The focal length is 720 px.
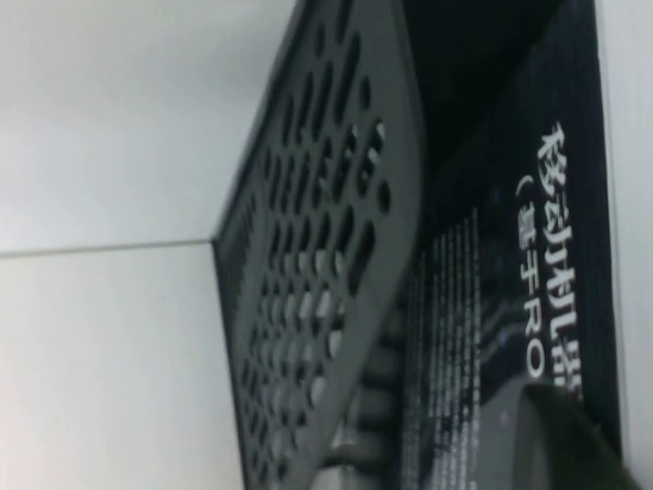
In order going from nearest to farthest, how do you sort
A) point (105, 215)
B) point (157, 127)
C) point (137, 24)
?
point (137, 24) < point (157, 127) < point (105, 215)

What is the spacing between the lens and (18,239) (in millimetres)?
390

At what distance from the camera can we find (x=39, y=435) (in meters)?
0.367

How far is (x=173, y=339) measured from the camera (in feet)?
1.320

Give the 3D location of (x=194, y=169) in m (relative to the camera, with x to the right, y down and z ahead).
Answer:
(-0.061, -0.035, 0.333)

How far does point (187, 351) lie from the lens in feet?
1.320

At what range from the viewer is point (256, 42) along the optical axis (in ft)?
0.786

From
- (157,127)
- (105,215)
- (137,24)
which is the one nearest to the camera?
(137,24)

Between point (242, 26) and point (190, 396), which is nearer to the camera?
point (242, 26)

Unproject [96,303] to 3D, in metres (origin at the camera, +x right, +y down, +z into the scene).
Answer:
(-0.126, 0.033, 0.398)

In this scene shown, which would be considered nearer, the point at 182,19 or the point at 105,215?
the point at 182,19

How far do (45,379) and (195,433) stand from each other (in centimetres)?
8.3

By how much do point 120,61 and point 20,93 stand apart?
1.54 inches

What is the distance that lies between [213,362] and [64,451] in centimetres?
8.8

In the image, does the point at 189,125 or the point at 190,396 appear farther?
the point at 190,396

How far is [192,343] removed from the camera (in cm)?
40.5

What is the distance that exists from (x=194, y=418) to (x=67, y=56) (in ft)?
0.727

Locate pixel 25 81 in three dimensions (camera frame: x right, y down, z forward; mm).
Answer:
(-100, -55, 243)

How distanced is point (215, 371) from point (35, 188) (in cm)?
14.0

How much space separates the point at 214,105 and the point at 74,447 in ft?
0.661

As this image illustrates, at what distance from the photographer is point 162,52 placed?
0.777ft

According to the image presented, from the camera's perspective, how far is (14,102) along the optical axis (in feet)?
0.835

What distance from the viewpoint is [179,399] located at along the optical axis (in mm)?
392
